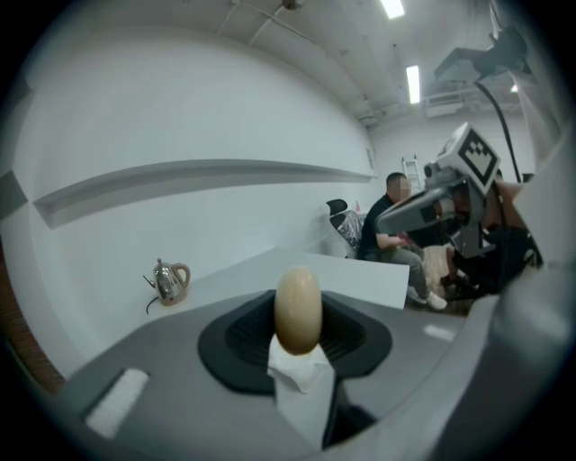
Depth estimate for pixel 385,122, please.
Roughly 2.87 m from the viewpoint.

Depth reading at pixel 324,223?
1.70 m, roughly.

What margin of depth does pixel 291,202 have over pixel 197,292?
About 0.70 m further away.

